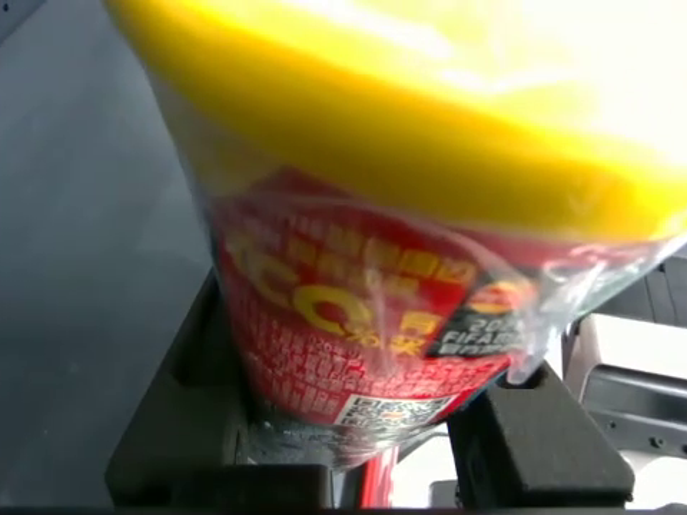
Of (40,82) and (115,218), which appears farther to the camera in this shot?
(40,82)

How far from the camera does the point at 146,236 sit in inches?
9.69

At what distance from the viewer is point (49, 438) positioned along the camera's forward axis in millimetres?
186

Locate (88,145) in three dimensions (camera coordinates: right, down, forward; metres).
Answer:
(-0.155, -0.068, 0.274)

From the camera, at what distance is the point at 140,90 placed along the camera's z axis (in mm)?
308

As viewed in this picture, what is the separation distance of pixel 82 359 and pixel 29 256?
66 mm

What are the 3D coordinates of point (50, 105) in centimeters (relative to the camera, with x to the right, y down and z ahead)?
(-18.8, -9.8, 28.8)

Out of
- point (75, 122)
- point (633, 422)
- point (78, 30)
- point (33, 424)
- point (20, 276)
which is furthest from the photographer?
point (633, 422)

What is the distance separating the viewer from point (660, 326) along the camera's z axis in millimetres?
437

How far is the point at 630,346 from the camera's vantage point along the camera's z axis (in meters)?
0.418

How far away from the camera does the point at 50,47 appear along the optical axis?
32.0cm

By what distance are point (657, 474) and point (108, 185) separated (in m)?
0.452

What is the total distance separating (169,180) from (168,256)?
53 mm

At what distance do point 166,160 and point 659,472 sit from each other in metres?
0.434

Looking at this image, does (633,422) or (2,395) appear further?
(633,422)

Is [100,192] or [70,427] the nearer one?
[70,427]

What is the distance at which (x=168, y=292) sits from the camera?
0.231m

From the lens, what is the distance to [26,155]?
262 mm

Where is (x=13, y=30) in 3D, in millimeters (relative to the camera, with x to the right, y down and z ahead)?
(-241, -166, 326)

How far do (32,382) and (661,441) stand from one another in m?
0.459

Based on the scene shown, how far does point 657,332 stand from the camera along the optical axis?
0.432m

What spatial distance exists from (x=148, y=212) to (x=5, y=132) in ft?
0.358

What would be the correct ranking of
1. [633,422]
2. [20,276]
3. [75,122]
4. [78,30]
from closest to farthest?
[20,276] < [75,122] < [78,30] < [633,422]
